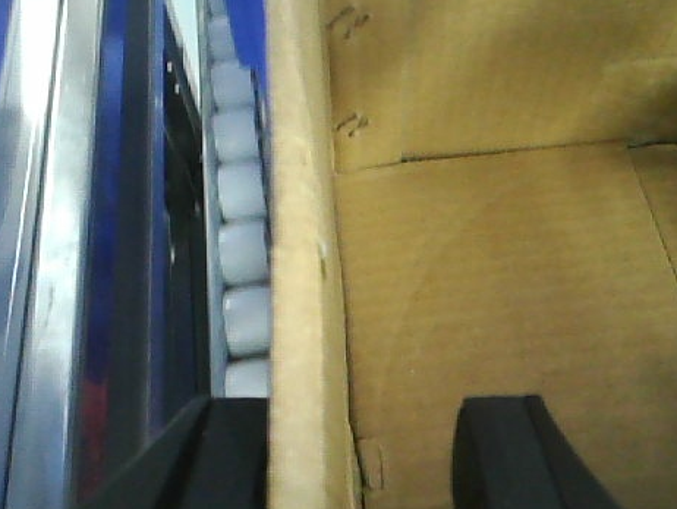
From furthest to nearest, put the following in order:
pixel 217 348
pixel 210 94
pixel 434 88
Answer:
1. pixel 210 94
2. pixel 217 348
3. pixel 434 88

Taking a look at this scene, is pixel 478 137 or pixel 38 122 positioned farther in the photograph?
pixel 38 122

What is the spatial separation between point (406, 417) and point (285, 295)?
0.206 metres

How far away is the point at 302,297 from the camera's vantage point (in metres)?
0.090

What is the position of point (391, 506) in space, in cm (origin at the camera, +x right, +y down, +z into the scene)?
(2.0, 9.2, 26.7)

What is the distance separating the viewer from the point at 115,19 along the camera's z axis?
43.4 cm

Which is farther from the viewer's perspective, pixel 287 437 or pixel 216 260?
pixel 216 260

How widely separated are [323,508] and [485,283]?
23.9cm

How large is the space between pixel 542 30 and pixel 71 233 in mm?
237

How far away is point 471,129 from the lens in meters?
0.318

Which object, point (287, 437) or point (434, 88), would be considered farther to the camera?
point (434, 88)

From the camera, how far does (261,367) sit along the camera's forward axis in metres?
0.353

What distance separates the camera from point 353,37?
0.817 ft

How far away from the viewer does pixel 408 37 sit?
256 mm

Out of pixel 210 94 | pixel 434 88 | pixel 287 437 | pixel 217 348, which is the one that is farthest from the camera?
pixel 210 94

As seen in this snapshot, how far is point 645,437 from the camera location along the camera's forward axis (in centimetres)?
28.0

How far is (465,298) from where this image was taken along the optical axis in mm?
307

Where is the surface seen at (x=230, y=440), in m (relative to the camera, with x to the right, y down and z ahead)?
(-0.014, 0.024, 0.094)

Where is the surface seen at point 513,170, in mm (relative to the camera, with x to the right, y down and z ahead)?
(82, -39, 335)

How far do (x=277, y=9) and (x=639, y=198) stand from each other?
10.25 inches

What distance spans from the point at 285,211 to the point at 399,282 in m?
0.219

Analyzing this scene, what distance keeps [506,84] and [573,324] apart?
10.3 cm

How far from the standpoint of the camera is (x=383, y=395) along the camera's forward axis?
0.948ft
